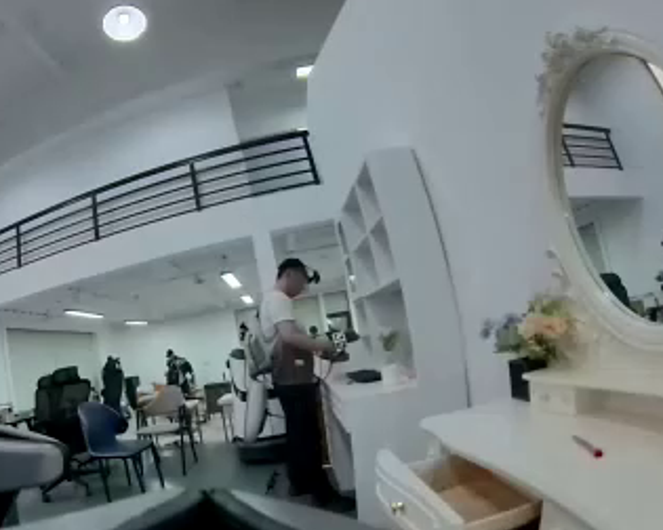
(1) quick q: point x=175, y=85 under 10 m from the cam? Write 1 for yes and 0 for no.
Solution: 1
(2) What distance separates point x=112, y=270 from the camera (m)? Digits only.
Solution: 3.53
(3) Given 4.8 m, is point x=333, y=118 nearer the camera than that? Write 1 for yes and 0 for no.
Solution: 1
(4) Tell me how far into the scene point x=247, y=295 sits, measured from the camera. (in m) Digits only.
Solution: 5.10
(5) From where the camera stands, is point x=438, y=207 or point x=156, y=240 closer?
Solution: point x=438, y=207
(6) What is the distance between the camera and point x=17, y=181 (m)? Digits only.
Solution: 3.64
